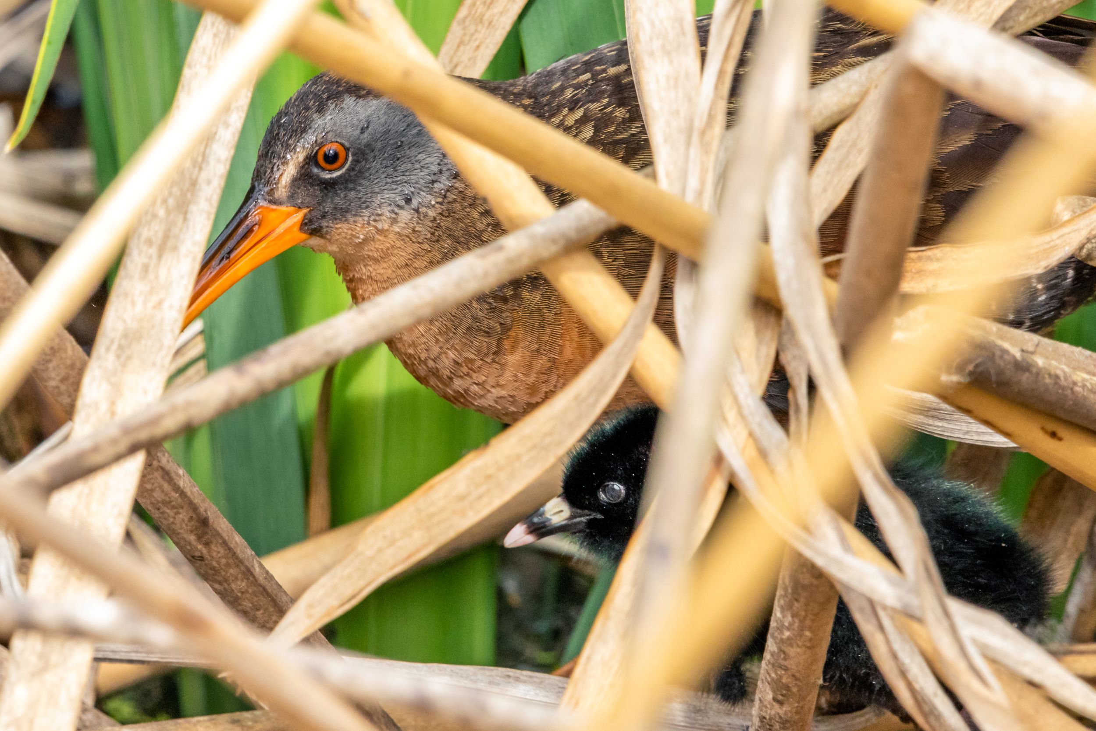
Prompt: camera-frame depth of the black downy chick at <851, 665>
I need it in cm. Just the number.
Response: 29.4

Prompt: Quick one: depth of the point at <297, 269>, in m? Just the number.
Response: 0.354

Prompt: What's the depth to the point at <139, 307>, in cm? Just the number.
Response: 24.9

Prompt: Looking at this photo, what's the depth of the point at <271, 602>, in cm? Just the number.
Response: 27.4

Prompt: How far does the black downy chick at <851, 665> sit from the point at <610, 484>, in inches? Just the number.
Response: 2.4

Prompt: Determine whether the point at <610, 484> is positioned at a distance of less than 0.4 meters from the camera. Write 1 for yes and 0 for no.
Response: 1

